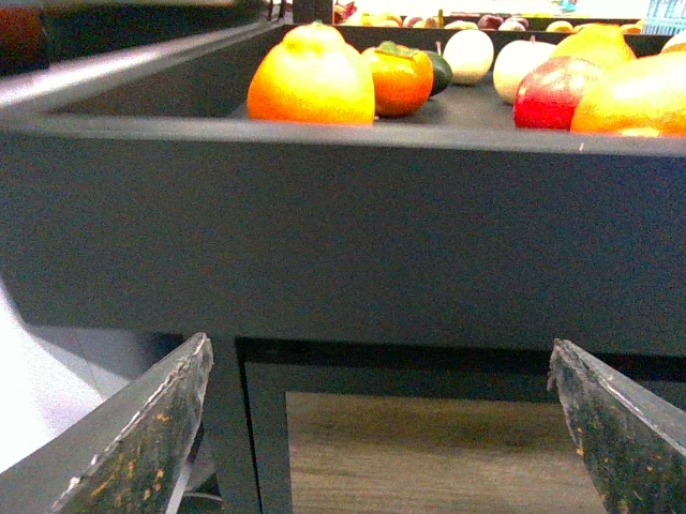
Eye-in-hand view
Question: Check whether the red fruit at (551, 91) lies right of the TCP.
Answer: Yes.

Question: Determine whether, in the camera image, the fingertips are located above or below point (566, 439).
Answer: Above.

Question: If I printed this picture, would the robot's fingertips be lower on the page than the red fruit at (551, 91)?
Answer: Yes.

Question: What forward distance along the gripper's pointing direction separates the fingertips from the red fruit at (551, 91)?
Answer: Approximately 27.1 cm.

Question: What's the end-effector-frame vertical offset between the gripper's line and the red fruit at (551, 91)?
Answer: Up: 1.9 cm.

